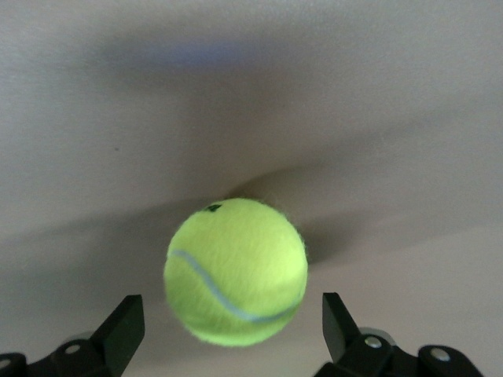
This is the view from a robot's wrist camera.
Question: The yellow-green tennis ball located at (x=236, y=267), left or right of the fingertips, and how much? Use mm.
Answer: right: 4 mm

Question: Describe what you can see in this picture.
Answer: A bright yellow-green tennis ball sits on a plain pale grey surface between the two black fingers of my gripper, with soft shadows around it.

Question: For alignment with the yellow-green tennis ball located at (x=236, y=267), how much vertical motion in the tool frame does the gripper need? Use mm.
Answer: up: 33 mm

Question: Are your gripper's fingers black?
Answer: Yes, both of the gripper fingers in view are black.

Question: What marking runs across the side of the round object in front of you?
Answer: A pale, curved seam line

